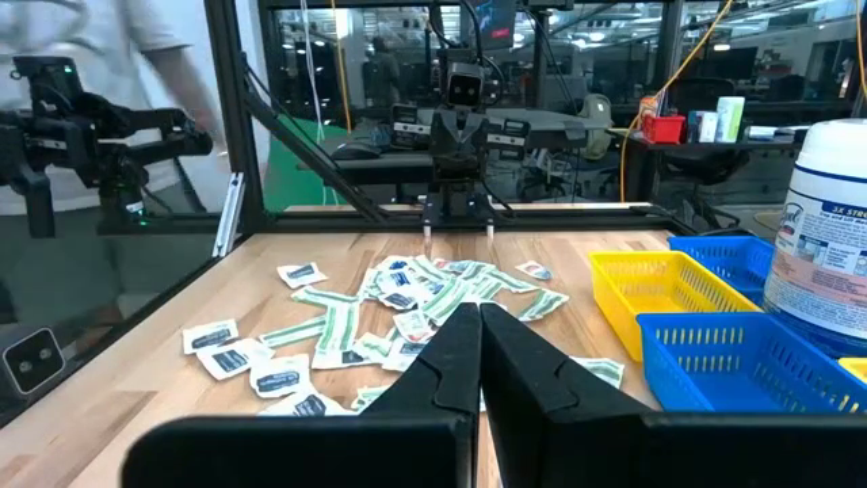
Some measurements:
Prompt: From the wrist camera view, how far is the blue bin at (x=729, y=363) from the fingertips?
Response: 365 millimetres

